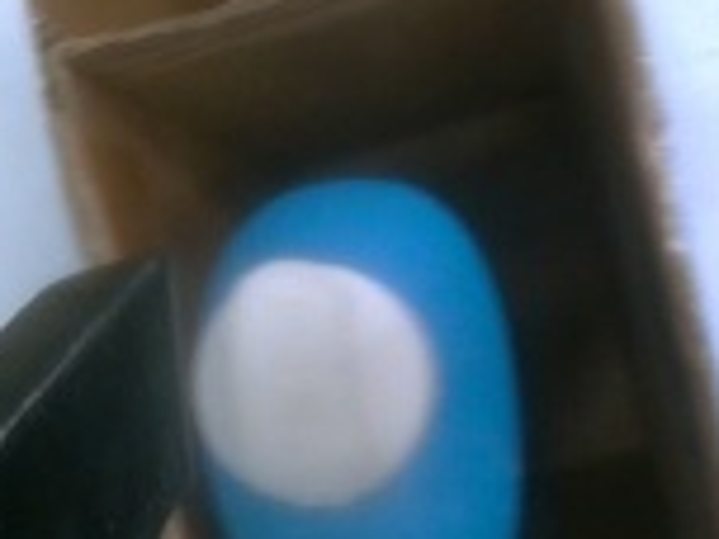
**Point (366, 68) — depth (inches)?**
Point (366, 68) sits about 9 in away.

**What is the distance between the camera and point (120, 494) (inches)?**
It's roughly 4 in from the lens.

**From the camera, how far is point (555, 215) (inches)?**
It's about 13 in away.

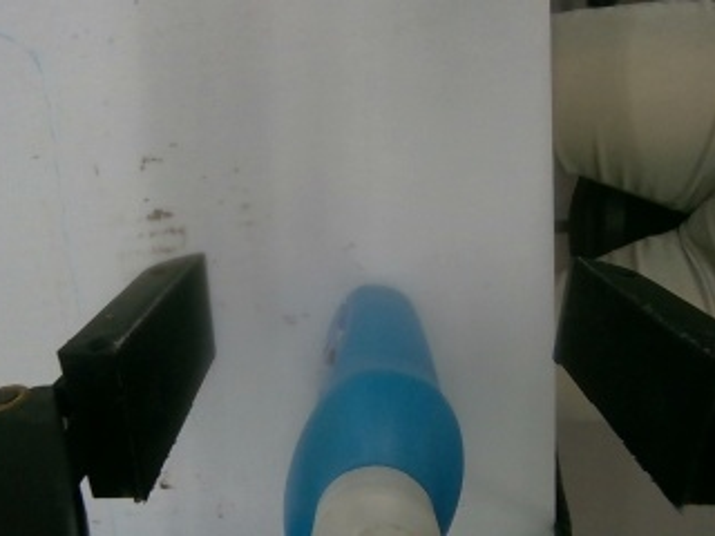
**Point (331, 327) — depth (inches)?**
Point (331, 327) sits about 12 in away.

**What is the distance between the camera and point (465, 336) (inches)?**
It's roughly 12 in from the lens.

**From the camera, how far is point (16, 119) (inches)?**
It's about 11 in away.

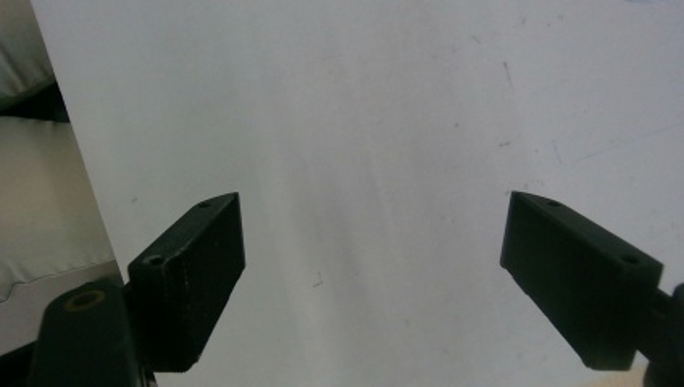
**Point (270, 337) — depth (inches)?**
Point (270, 337) sits about 8 in away.

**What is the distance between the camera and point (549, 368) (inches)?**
It's roughly 8 in from the lens.

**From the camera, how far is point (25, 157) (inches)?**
It's about 12 in away.

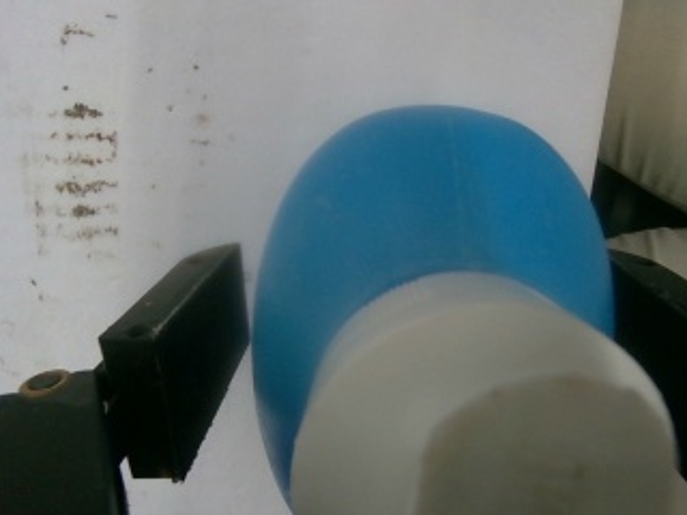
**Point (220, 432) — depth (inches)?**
Point (220, 432) sits about 10 in away.

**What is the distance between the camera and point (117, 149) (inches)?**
It's roughly 9 in from the lens.

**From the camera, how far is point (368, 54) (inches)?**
It's about 8 in away.

